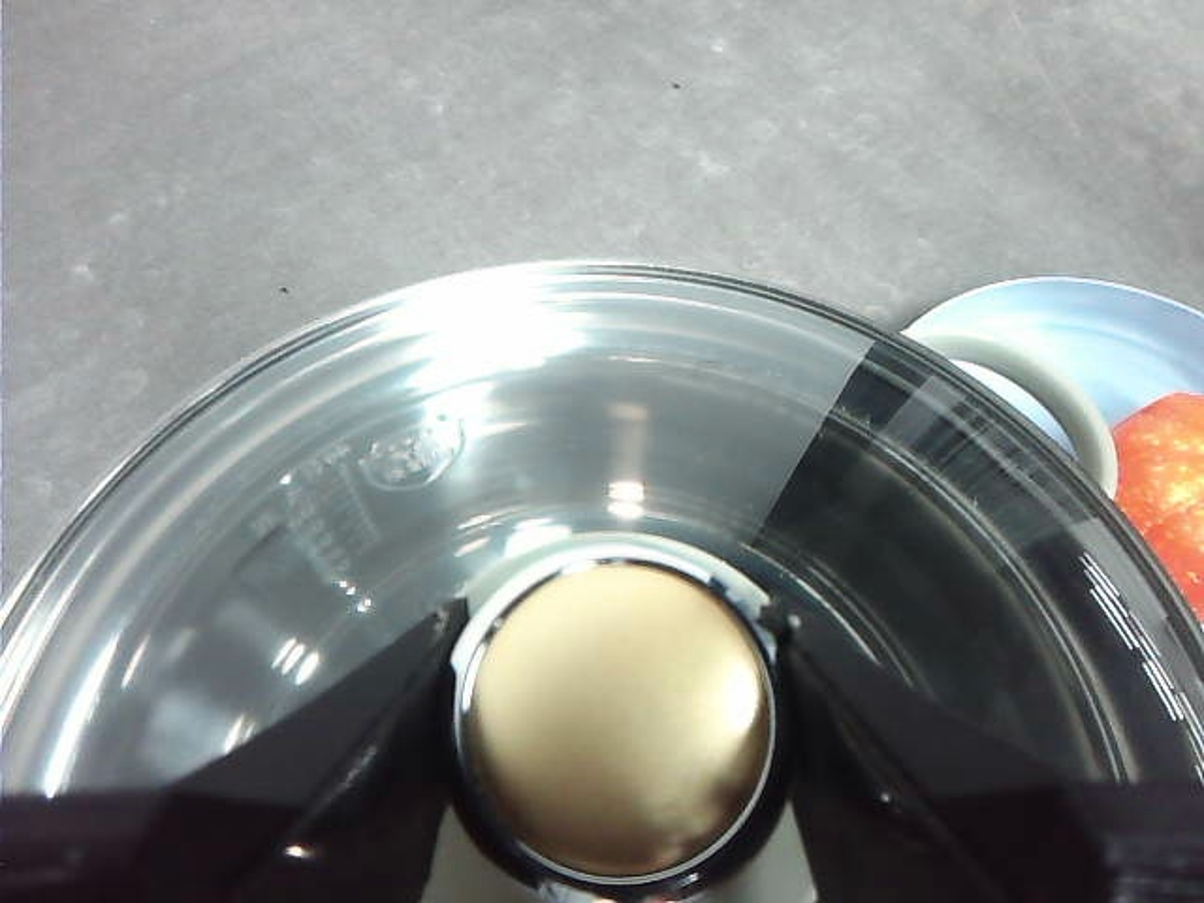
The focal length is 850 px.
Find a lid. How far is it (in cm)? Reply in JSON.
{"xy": [475, 427], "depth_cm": 20.9}
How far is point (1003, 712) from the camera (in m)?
0.18
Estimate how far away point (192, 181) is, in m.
0.41
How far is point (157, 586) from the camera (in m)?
0.18
